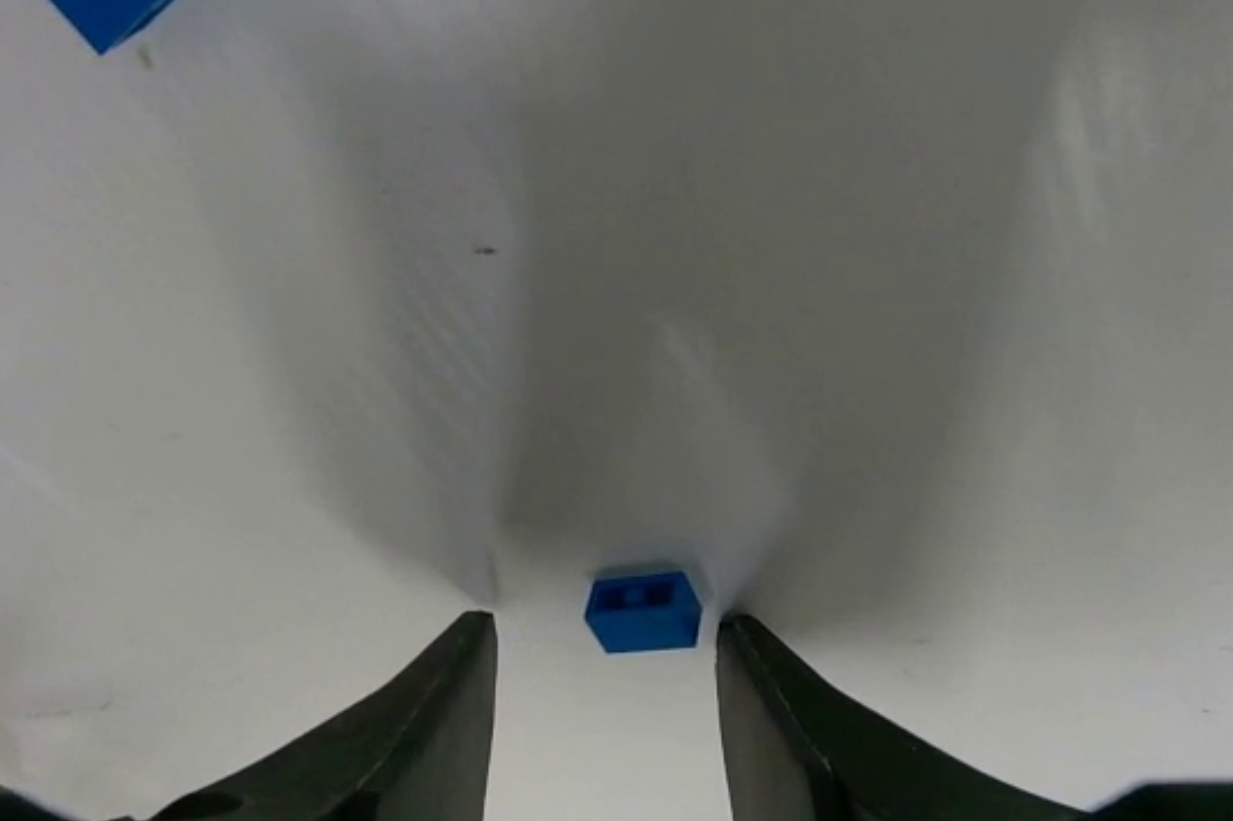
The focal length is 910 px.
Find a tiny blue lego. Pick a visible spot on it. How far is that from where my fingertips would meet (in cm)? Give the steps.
Where the fingertips would meet: pixel (603, 632), depth ≈ 14.9 cm
Tiny blue lego: pixel (637, 614), depth ≈ 13.9 cm
Ahead = object depth - fingertip depth = 13.9 - 14.9 = -1.0 cm
Right of the fingertips ≈ 0.5 cm
Down from the fingertips ≈ -0.4 cm
Total distance = √(ahead² + right² + down²) = √((-1.0)² + 0.5² + (-0.4)²) = 1.2 cm
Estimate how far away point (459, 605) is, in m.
0.158
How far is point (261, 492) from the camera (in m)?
0.146
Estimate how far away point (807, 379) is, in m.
0.110
